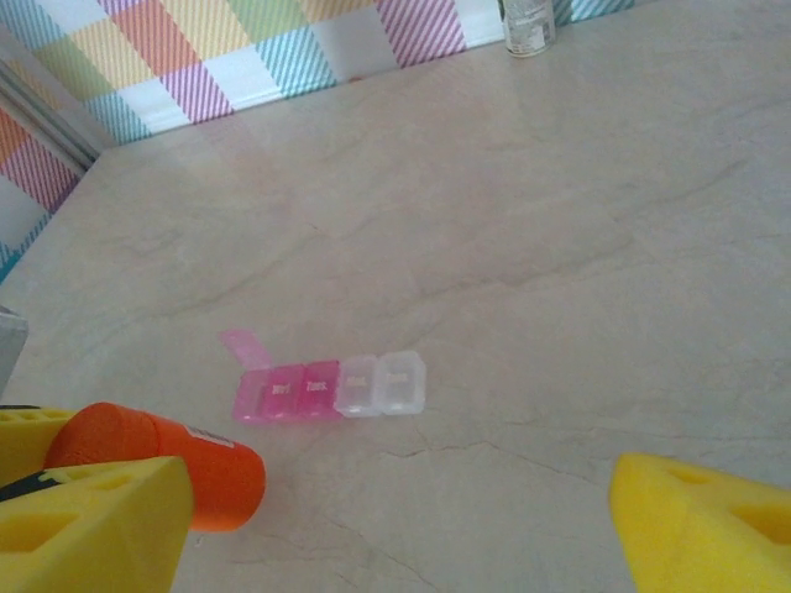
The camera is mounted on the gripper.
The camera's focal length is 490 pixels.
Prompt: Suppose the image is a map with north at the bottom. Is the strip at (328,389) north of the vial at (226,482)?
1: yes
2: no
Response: 2

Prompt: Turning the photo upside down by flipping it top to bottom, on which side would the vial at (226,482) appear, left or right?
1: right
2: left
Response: 2

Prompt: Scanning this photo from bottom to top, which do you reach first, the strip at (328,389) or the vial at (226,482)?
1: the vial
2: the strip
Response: 1

